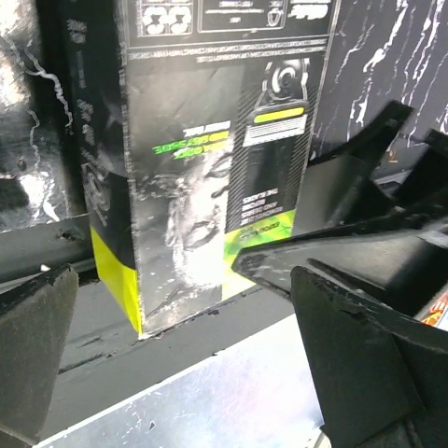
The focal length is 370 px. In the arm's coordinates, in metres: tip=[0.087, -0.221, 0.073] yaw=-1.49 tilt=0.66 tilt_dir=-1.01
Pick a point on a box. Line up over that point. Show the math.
Box: pixel (196, 91)
Spot straight below the gripper: (168, 257)
Error right in the picture ≈ 0.013 m
Error up in the picture ≈ 0.069 m
Picture right, in the arm's axes = (cos(yaw), sin(yaw)) = (cos(-1.49), sin(-1.49)) = (0.081, -0.997)
Picture up, in the arm's axes = (-sin(yaw), cos(yaw)) = (0.997, 0.081)
Move = error right × picture right + error up × picture up = 0.013 × (0.081, -0.997) + 0.069 × (0.997, 0.081) = (0.070, -0.007) m
New position = tip + move = (0.087, -0.221) + (0.070, -0.007) = (0.157, -0.228) m
Length of the move = √(0.070² + (-0.007)²) = 0.070 m
Lined up before moving (within 0.02 m)? 0.070 ≥ 0.02, so no
